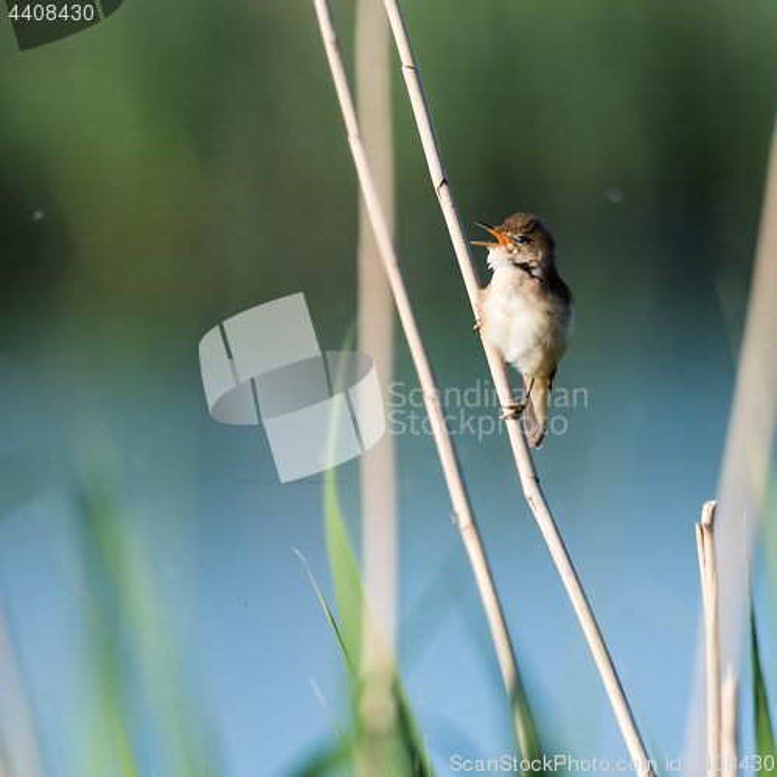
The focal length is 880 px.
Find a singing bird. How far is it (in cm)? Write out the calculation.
Pixel: (527, 313)
Endpoints: (518, 213), (540, 446)
Size in pixels = √((540 − 518)² + (446 − 213)²) = 234 px
True size ≈ 11.5 cm
Distance from the camera = focal length × true size / size in pixels = 880 × 11.5 / 234 = 43.2 cm
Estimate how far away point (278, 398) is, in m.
0.474
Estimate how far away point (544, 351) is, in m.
0.429
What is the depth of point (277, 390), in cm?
47.7
